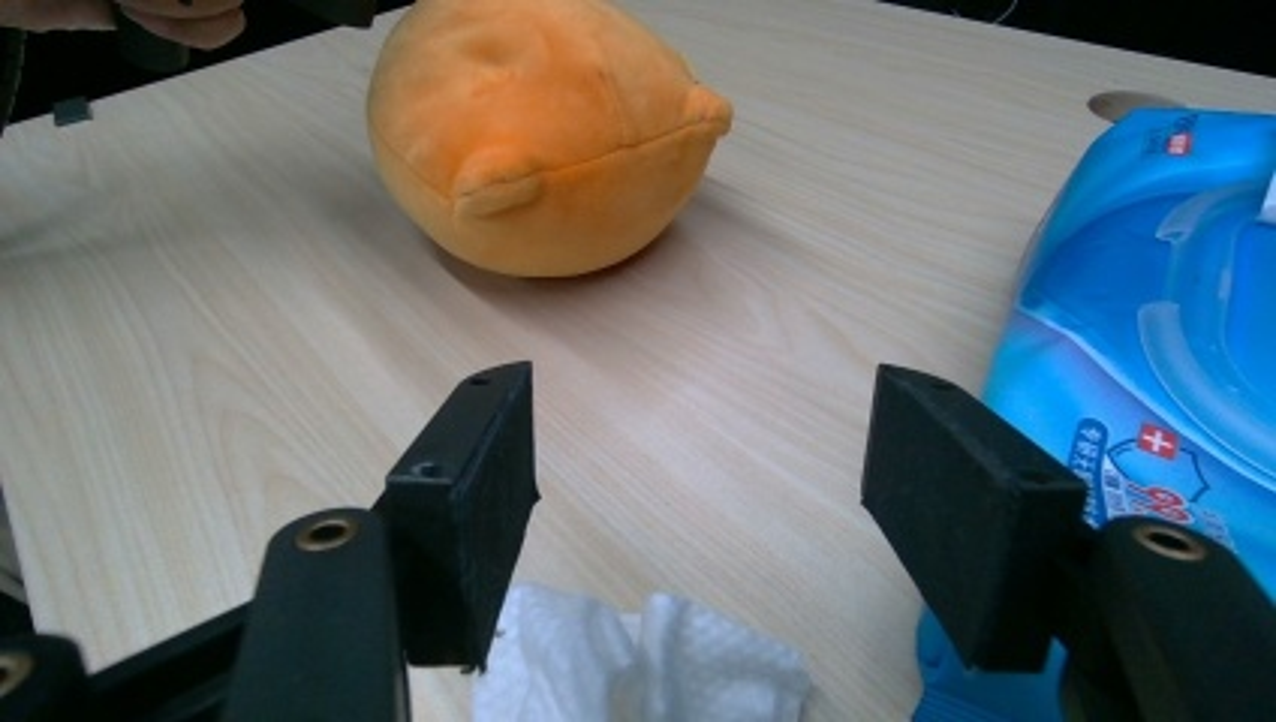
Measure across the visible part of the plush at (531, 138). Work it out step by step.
Actual span ≈ 13.1 cm
Opposite edges: (371, 138), (717, 138)
Apparent span = 717 − 371 = 346 px
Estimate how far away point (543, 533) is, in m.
0.194
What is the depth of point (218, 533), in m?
0.202
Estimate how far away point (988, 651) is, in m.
0.073
